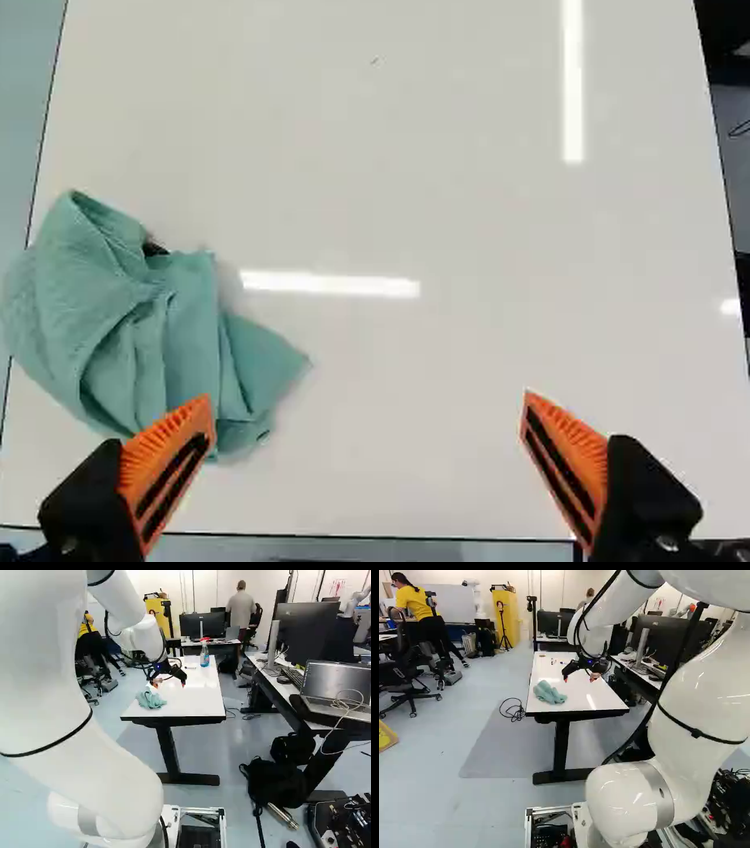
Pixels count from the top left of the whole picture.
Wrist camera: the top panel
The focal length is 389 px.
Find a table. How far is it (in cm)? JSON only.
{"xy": [445, 239], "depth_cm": 32.3}
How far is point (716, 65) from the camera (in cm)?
115.0
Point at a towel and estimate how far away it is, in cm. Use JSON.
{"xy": [121, 320], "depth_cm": 25.5}
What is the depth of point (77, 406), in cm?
22.7
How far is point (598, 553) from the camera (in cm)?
12.0
